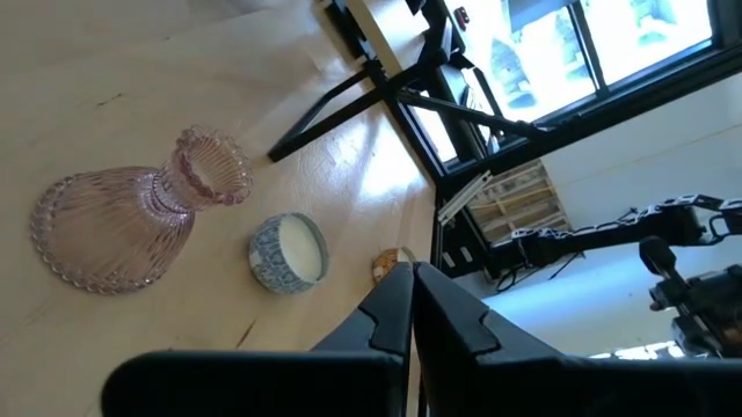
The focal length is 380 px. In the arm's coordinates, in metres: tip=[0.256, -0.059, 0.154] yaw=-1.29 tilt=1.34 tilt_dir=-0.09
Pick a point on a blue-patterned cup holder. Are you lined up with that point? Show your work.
Blue-patterned cup holder: pixel (290, 256)
Going straight down, the gripper lands at: (92, 387)
Gap right in the image ≈ 0.067 m
Gap up in the image ≈ 0.106 m
Image right, in the arm's axes = (cos(yaw), sin(yaw)) = (cos(-1.29), sin(-1.29)) = (0.277, -0.961)
Image up, in the arm's axes = (-sin(yaw), cos(yaw)) = (0.961, 0.277)
Move = gap right * image right + gap up * image up = 0.067 * (0.277, -0.961) + 0.106 * (0.961, 0.277) = (0.120, -0.035) m
New position = tip + move = (0.256, -0.059) + (0.120, -0.035) = (0.376, -0.094) m
Length of the move = sqrt(0.120^2 + (-0.035)^2) = 0.125 m
Lined up (within 0.02 m)? 0.125 >= 0.02, so no
